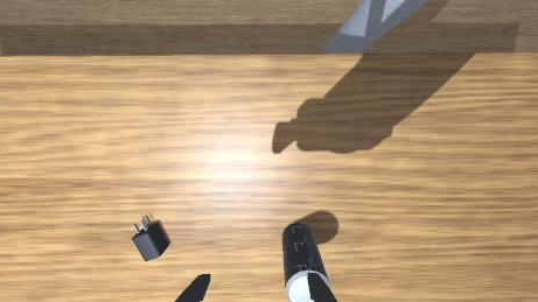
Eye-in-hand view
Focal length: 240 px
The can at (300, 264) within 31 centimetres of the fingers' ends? Yes.
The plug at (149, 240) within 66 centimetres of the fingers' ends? Yes.
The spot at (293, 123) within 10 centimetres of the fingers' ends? No.
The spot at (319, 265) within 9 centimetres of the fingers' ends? No.
